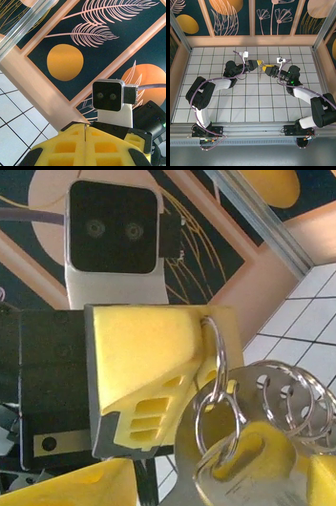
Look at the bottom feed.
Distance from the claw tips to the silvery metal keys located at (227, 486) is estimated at 11 mm.
